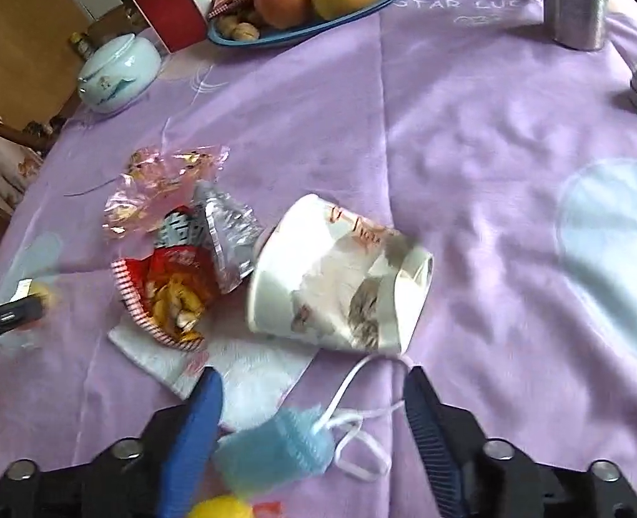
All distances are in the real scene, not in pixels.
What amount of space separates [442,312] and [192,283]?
0.515 ft

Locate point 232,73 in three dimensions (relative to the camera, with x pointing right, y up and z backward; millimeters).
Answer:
(-105, 230, -429)

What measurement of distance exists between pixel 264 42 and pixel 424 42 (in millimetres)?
188

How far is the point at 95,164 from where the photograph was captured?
1.420 feet

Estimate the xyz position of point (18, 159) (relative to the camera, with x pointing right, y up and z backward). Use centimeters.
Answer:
(-152.1, 52.9, -147.3)

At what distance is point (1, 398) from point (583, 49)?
712 millimetres

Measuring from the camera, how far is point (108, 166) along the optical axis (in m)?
0.413

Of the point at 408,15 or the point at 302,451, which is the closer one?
the point at 302,451

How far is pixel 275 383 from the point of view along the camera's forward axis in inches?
8.11

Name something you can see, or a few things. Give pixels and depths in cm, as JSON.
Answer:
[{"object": "paper cup", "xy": [338, 277], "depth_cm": 20.5}, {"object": "purple tablecloth", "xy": [470, 115], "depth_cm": 27.4}, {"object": "red snack bag", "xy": [169, 289], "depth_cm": 24.6}]

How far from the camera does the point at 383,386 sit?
0.643 ft

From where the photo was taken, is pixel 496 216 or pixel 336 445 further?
pixel 496 216

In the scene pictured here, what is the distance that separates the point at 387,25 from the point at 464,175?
25.3 centimetres

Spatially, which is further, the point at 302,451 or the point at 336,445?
the point at 336,445

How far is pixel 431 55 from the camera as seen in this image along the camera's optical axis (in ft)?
1.080

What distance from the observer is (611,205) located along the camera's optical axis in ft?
0.656

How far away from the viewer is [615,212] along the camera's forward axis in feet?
0.646

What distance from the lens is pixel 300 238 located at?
0.682 feet
